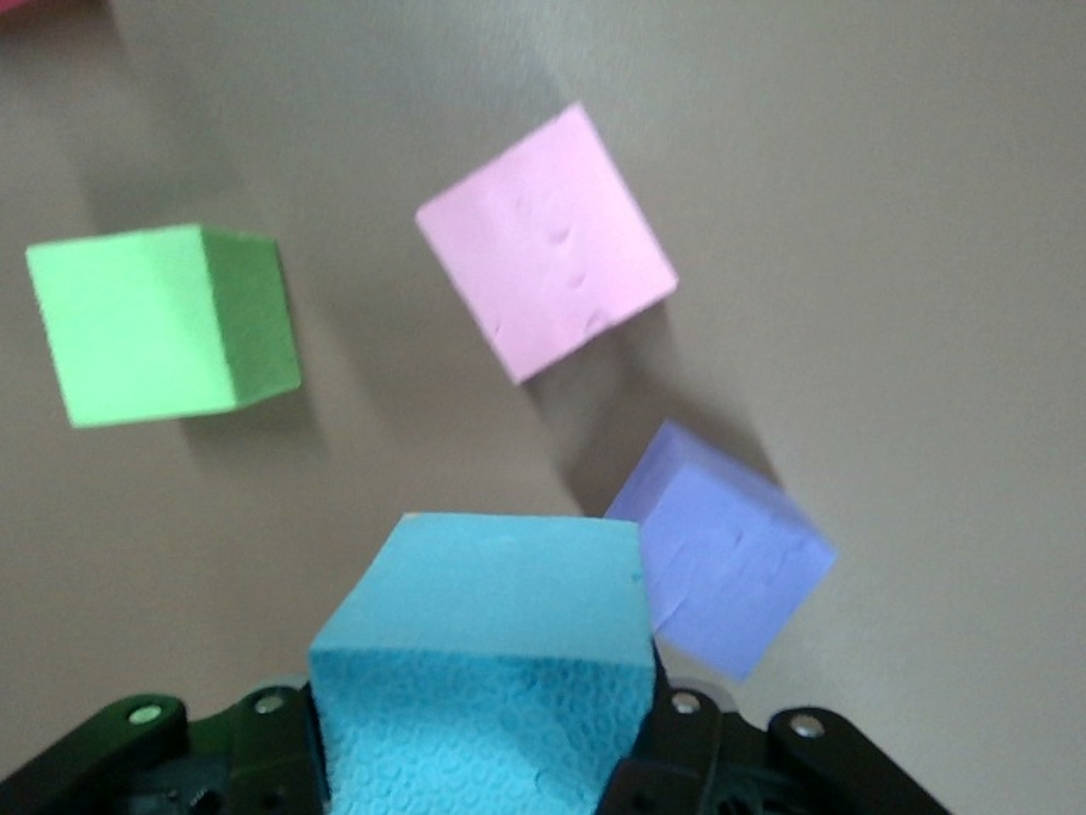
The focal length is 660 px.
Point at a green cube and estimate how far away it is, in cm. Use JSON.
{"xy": [167, 321], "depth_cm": 21.3}
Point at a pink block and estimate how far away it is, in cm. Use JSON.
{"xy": [545, 245], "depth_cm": 20.2}
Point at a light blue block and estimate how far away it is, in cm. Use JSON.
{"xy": [481, 669], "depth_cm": 10.8}
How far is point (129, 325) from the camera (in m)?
0.213
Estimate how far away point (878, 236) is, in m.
0.252
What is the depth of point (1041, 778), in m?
0.300
